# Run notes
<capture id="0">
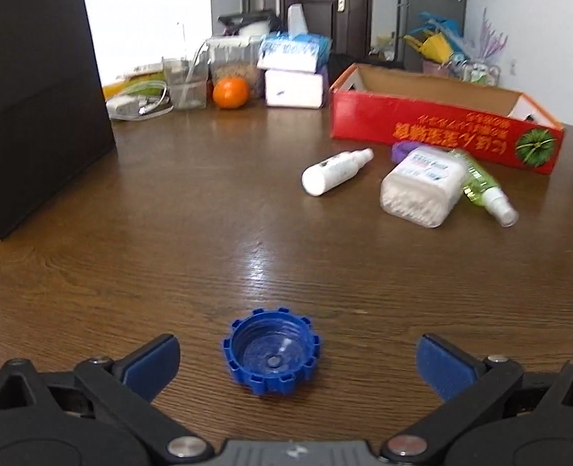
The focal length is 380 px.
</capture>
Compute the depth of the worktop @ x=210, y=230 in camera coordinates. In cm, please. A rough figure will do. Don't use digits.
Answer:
thirty-three centimetres
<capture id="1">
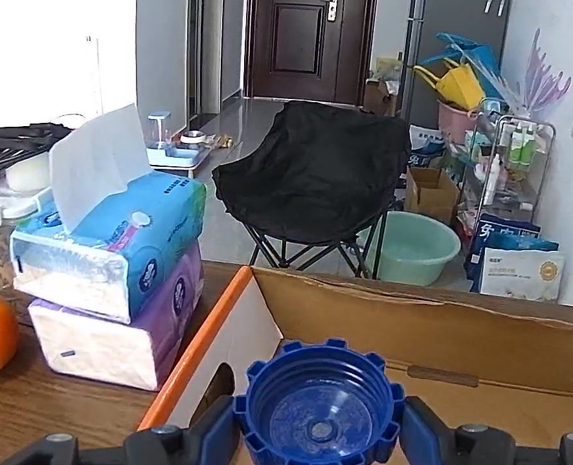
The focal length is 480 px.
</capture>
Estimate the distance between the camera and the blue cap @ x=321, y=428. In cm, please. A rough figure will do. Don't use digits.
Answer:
fourteen centimetres
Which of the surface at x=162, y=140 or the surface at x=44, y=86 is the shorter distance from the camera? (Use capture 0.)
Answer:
the surface at x=44, y=86
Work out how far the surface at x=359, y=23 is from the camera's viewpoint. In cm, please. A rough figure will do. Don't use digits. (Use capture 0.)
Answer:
four hundred sixteen centimetres
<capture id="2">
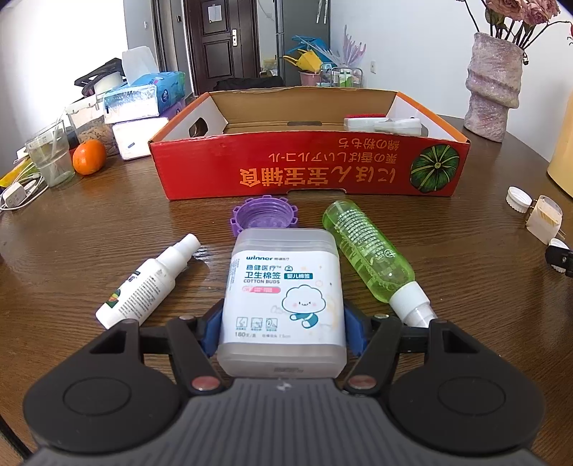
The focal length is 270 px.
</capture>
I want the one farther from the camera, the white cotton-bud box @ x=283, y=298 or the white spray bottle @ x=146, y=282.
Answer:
the white spray bottle
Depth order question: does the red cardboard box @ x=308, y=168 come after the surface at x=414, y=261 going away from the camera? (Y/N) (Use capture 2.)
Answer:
Y
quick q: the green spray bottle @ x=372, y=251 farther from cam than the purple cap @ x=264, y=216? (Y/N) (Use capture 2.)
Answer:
N
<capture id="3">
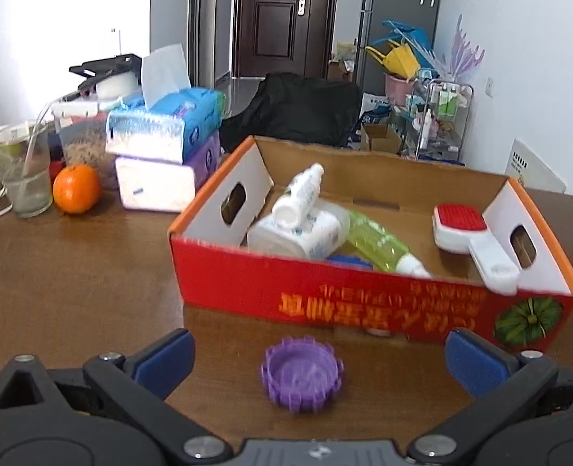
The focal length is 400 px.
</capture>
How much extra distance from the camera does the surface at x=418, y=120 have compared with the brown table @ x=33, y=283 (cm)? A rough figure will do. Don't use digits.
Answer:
one hundred sixty-eight centimetres
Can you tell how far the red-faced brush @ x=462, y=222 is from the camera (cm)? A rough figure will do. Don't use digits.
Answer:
thirty-six centimetres
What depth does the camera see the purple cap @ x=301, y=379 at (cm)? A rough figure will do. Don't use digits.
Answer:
twenty-six centimetres
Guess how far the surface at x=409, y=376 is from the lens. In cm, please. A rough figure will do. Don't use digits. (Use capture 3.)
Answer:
twenty-seven centimetres
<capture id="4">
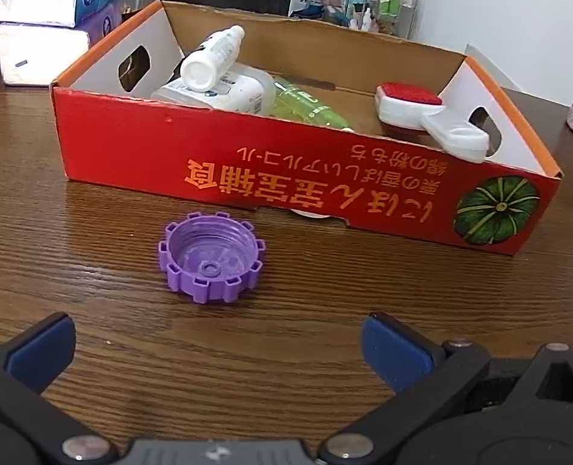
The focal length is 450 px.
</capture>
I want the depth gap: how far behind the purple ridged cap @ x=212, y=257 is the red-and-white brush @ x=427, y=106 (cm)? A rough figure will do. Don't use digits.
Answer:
eight centimetres
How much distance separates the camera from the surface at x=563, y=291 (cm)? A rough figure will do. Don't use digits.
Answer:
twenty-eight centimetres
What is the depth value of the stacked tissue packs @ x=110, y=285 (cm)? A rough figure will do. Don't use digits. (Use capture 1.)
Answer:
twenty-nine centimetres
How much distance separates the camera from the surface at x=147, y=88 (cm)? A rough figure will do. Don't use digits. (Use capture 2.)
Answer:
thirty centimetres
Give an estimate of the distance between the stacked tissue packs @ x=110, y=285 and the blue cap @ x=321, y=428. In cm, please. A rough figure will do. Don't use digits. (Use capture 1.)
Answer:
twenty centimetres
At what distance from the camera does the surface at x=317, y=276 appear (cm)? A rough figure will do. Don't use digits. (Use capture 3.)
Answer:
twenty-eight centimetres
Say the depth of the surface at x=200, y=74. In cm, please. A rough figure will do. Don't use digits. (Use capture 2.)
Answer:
three hundred seventy-three centimetres
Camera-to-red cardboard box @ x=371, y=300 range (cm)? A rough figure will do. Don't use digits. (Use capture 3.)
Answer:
twenty-eight centimetres
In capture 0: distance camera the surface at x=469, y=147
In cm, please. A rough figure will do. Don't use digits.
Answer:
forty-five centimetres
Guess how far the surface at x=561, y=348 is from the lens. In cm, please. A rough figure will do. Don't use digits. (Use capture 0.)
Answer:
twenty centimetres
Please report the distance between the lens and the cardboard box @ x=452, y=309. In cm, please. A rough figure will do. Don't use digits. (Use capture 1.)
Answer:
thirty-three centimetres
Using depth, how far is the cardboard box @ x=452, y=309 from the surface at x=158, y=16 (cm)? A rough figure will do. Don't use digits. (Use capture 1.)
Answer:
two hundred seventy-nine centimetres
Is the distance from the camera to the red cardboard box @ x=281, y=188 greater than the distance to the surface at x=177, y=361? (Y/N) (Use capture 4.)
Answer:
Y
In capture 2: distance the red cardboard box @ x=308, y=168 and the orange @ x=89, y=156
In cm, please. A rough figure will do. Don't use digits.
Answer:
thirty-five centimetres
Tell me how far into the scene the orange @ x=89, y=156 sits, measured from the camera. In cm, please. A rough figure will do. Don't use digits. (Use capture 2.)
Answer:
thirty-three centimetres
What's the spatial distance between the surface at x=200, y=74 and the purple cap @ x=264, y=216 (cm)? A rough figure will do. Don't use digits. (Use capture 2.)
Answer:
four hundred sixty-nine centimetres
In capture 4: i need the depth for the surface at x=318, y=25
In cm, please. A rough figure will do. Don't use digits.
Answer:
forty-one centimetres
